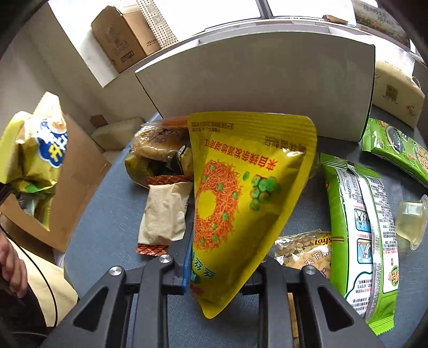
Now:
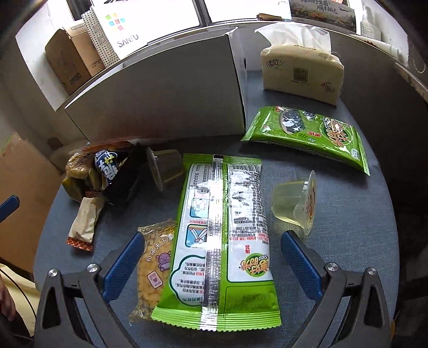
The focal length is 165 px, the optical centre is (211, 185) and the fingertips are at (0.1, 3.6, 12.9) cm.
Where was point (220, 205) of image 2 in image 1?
[374, 219]
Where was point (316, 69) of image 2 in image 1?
[404, 91]
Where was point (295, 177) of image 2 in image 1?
[402, 196]
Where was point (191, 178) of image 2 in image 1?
[344, 186]
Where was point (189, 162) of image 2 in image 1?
[328, 164]
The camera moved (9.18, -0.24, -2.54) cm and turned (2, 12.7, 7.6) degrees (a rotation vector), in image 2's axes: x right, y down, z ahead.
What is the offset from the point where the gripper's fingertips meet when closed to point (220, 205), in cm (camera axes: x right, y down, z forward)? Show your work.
Same point in image 1: (374, 219)
Lens distortion: too large to triangulate
Depth by eye ≈ 11.7 cm
Right of the camera = (x - centre x) · depth / focal length = (220 - 211) · 11.7 / 165 = 0.6 cm
Down from the camera = (y - centre y) · depth / focal length = (205 - 185) · 11.7 / 165 = 1.4 cm
Offset = (right, down, depth) - fingertips = (0.6, 1.4, 11.7) - (0.1, 3.6, 12.9) = (0.5, -2.2, -1.2) cm
Is that point where the fingertips would close? no
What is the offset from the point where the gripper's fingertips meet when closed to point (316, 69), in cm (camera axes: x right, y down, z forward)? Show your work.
Same point in image 1: (404, 91)
Lens distortion: too large to triangulate
Depth by eye ≈ 15.8 cm
Right of the camera ≈ 15.4 cm
Down from the camera ≈ -17.0 cm
Offset = (right, down, depth) - fingertips = (15.4, -17.0, 15.8) - (0.1, 3.6, 12.9) = (15.3, -20.6, 2.9) cm
Is that point where the fingertips would close? no
